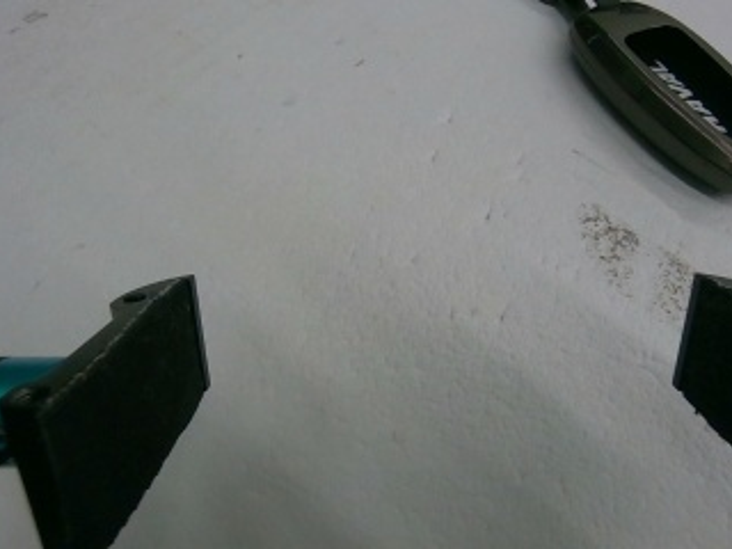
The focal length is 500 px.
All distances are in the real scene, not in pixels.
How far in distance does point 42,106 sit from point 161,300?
0.438 ft

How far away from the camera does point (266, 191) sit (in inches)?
6.03

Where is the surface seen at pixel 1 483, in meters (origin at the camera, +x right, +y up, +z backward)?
(-0.070, -0.040, -0.098)

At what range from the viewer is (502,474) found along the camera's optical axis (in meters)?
0.113

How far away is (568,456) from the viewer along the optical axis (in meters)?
0.115

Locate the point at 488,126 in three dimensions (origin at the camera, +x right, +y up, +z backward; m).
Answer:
(0.042, 0.050, -0.168)

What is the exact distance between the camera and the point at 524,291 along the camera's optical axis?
0.447 ft

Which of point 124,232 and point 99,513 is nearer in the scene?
point 99,513

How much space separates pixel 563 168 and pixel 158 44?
153 millimetres

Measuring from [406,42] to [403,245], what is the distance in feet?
0.308

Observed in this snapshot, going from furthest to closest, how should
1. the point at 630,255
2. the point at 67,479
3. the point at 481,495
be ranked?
the point at 630,255 → the point at 481,495 → the point at 67,479

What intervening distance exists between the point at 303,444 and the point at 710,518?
0.310 feet

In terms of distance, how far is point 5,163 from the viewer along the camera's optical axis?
15.7 cm

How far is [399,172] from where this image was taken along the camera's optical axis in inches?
6.19

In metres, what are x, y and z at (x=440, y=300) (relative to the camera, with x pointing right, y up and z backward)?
(0.020, -0.007, -0.135)

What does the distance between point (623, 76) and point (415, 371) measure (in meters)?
0.122

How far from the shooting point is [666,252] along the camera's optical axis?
14.3cm

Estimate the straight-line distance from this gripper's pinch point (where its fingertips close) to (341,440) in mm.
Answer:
36

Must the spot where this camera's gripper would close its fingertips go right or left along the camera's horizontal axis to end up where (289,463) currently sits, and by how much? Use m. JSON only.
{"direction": "left", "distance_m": 0.031}

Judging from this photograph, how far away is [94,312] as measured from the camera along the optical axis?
13.3 cm

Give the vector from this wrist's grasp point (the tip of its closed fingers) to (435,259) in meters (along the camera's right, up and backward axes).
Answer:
(0.007, 0.013, -0.030)

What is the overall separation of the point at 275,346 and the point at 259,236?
1.36 inches

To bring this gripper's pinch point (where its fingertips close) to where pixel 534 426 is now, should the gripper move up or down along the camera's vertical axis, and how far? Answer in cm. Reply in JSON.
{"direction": "down", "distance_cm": 2.8}

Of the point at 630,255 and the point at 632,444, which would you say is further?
the point at 630,255

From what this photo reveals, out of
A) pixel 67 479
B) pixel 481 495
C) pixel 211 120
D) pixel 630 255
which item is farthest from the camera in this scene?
pixel 211 120

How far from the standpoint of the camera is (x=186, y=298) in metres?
0.087
